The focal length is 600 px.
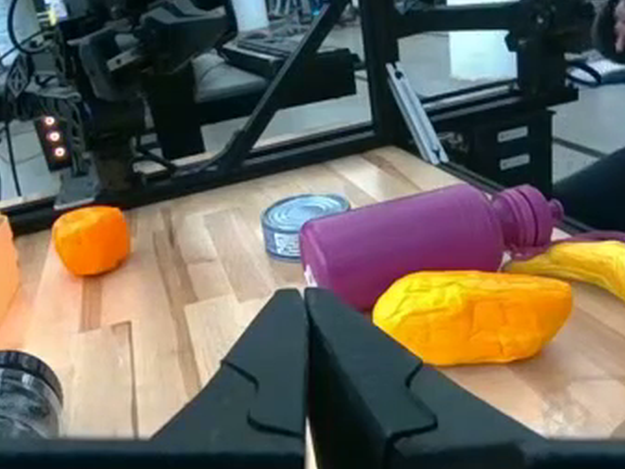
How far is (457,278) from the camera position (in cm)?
37.5

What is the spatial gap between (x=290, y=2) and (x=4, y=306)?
4149 millimetres

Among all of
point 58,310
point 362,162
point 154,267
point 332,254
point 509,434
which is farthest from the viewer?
point 362,162

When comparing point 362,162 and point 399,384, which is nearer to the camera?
point 399,384

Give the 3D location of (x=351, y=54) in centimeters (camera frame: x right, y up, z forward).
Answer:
(6.4, 30.2, 100.4)

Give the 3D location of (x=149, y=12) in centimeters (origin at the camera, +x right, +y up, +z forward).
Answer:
(-15.3, 20.9, 54.0)

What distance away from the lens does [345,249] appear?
16.42 inches

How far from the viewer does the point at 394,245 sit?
16.50 inches

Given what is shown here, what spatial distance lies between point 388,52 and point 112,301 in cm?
47.0

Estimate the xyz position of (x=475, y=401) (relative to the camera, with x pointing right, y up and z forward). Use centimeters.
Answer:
(1.8, -1.8, 6.9)

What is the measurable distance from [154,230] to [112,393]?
285mm

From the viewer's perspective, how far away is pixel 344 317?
0.093 m

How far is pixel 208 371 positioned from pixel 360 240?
0.137 metres

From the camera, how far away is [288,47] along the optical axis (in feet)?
3.718

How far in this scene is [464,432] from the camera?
0.061 m

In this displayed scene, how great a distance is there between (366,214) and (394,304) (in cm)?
8.8

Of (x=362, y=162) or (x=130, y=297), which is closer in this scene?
(x=130, y=297)

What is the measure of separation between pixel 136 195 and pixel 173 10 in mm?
260

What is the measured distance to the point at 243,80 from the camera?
3.544 feet

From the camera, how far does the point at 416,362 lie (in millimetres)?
79

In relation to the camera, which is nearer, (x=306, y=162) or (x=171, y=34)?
(x=171, y=34)

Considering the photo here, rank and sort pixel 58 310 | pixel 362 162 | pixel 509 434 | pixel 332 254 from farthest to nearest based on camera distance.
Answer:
pixel 362 162, pixel 58 310, pixel 332 254, pixel 509 434

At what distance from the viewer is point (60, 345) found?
0.459 m
